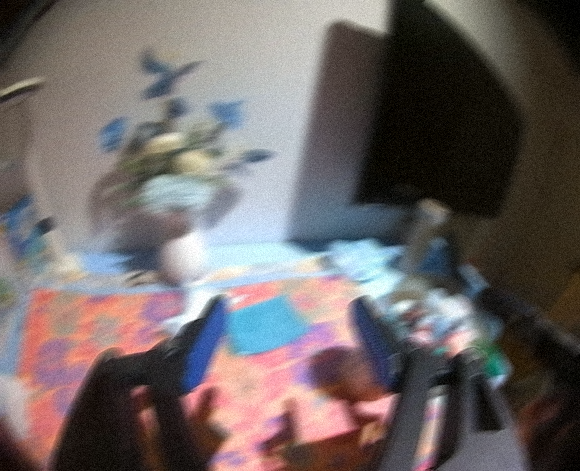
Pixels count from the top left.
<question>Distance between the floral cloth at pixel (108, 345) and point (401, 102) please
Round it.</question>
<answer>0.68 m.</answer>
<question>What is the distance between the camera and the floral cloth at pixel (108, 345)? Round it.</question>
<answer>0.25 m.</answer>
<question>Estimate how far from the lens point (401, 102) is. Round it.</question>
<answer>0.33 m.</answer>
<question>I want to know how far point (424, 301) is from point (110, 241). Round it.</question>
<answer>0.73 m.</answer>
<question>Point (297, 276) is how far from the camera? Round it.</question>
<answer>0.46 m.</answer>
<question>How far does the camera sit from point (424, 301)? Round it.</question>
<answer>0.38 m.</answer>
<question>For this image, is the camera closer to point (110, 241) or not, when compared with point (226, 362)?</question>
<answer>No.</answer>
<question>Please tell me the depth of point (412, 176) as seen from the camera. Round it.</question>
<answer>0.44 m.</answer>
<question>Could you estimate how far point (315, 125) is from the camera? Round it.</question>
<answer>0.42 m.</answer>
